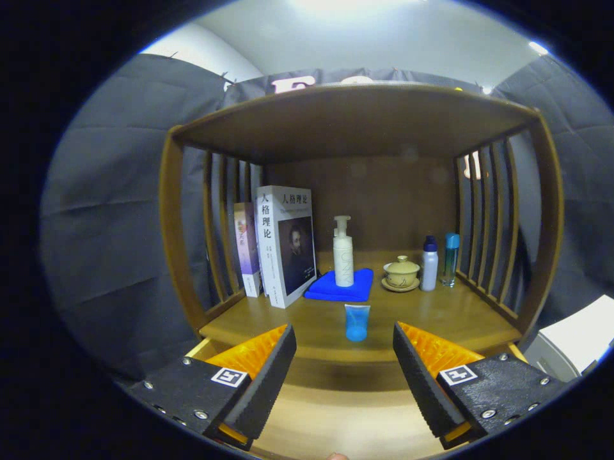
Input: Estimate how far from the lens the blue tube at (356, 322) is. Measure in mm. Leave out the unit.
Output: 262
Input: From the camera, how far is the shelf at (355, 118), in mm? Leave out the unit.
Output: 262
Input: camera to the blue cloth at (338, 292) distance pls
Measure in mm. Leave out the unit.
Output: 409
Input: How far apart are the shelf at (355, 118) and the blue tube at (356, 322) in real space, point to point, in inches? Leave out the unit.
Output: 13.4
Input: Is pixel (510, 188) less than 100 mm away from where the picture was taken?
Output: no
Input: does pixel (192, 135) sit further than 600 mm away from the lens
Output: no
